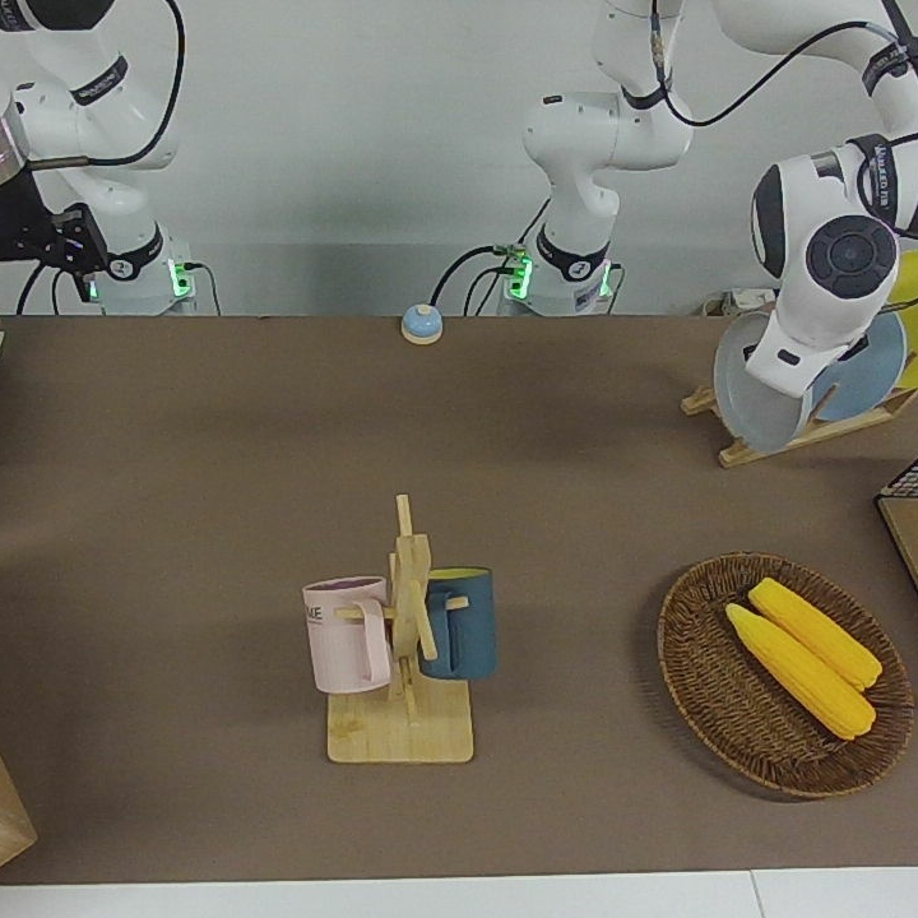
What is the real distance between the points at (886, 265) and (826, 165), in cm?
12.3
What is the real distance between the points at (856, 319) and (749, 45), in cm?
31.5
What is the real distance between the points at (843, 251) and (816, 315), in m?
0.066
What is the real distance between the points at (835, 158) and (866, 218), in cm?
8.7
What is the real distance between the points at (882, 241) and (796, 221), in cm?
7.7
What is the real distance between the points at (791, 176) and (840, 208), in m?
0.067
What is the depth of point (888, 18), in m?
0.731
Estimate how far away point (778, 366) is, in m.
0.822
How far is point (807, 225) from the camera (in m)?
0.707
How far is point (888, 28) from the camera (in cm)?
73.0
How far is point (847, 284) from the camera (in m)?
0.681
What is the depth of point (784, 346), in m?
0.818
